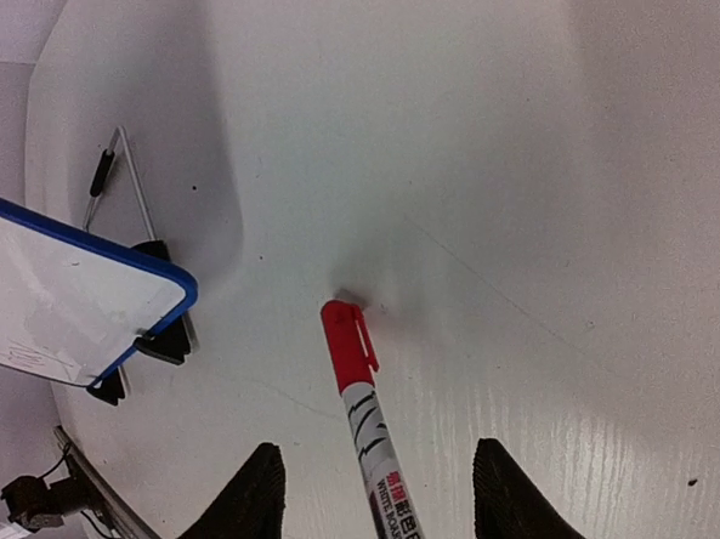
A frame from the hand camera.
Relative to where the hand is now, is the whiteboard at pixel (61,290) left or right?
left
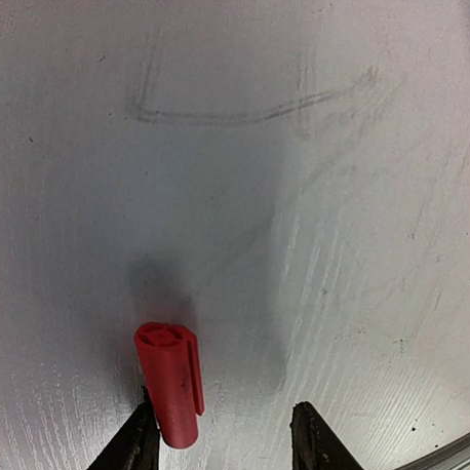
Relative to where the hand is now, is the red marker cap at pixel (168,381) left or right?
left
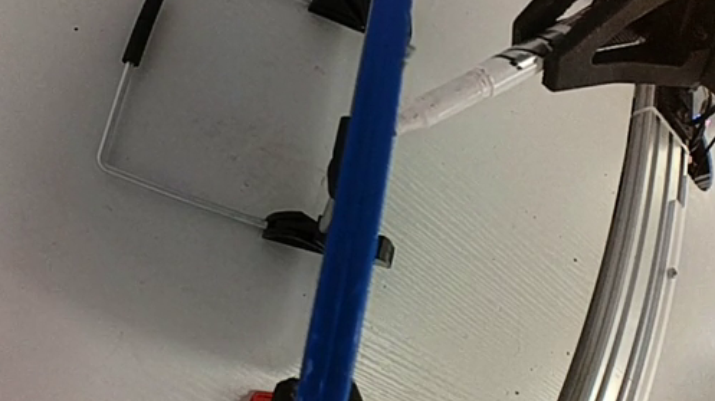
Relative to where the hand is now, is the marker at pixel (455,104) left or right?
right
